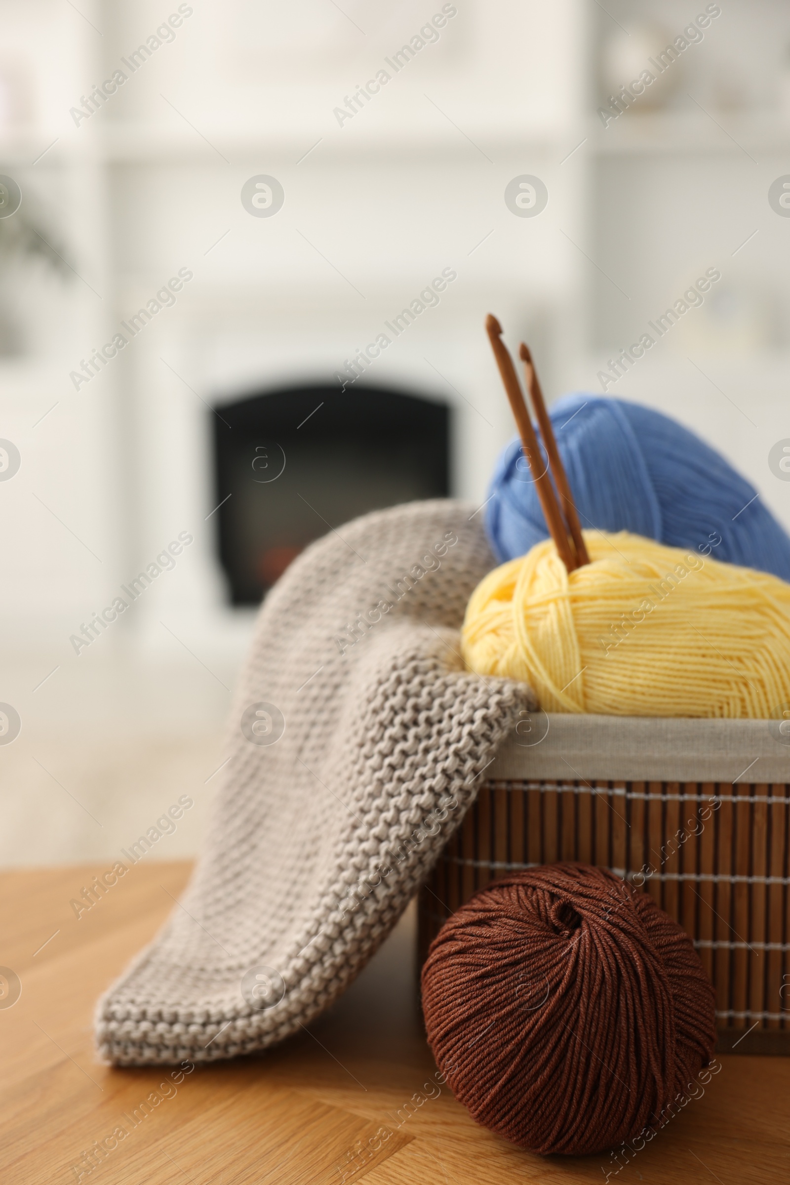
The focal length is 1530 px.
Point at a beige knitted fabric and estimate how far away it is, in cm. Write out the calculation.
Position in the image: (324, 789)
Edge pixels: (196, 1059), (461, 505)
Size in pixels = sqrt((461 - 196)^2 + (1059 - 505)^2) = 614 px
True size ≈ 21.5 cm
Distance = focal length * true size / size in pixels = 1530 * 21.5 / 614 = 53.6 cm
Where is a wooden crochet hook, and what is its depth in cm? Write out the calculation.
Position in the image: (529, 441)
Edge pixels: (488, 315), (571, 571)
Size in pixels = sqrt((571 - 488)^2 + (571 - 315)^2) = 269 px
True size ≈ 9.1 cm
Distance = focal length * true size / size in pixels = 1530 * 9.1 / 269 = 51.8 cm
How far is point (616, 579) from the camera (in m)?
0.511
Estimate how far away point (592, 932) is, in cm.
45.3
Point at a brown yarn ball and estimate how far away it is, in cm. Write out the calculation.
Position in the image: (566, 1008)
Edge pixels: (453, 916), (673, 1099)
Size in pixels = sqrt((673 - 453)^2 + (1099 - 916)^2) = 286 px
True size ≈ 8.4 cm
Distance = focal length * true size / size in pixels = 1530 * 8.4 / 286 = 44.9 cm
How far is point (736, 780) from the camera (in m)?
0.499
